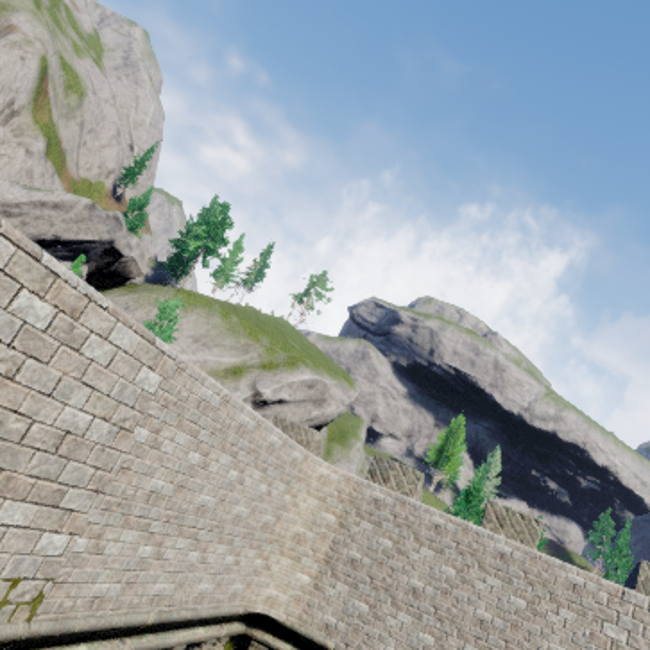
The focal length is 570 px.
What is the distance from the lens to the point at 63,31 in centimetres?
7870

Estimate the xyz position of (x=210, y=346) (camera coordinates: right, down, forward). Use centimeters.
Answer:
(-956, 171, 5082)

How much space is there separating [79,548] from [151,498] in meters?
0.86

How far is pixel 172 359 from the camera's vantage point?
5.75 m

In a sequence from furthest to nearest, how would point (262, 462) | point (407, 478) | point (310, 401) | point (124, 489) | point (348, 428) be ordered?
point (348, 428) → point (310, 401) → point (407, 478) → point (262, 462) → point (124, 489)

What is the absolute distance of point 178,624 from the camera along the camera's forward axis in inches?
300

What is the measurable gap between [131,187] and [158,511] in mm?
81935

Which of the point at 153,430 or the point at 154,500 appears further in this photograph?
the point at 154,500

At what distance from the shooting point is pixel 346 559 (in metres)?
9.90

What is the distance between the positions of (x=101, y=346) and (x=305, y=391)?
49.1 metres

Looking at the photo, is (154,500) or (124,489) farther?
(154,500)

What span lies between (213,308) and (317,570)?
4591 centimetres

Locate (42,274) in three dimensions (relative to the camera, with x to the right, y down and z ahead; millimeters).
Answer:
(-1911, -358, 4137)

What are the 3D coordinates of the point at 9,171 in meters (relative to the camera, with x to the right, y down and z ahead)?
(-31.56, -15.83, 60.90)

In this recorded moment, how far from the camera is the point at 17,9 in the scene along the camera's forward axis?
68.7 m

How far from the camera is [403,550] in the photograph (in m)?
9.71

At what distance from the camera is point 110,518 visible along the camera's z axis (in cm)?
568

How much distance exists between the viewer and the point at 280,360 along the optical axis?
176ft

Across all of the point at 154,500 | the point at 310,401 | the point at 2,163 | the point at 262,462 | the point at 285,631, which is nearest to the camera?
the point at 154,500

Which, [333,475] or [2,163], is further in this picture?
[2,163]

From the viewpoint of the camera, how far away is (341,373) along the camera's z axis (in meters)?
62.7

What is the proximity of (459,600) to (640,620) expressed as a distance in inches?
106

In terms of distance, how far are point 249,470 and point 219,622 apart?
2.64 m
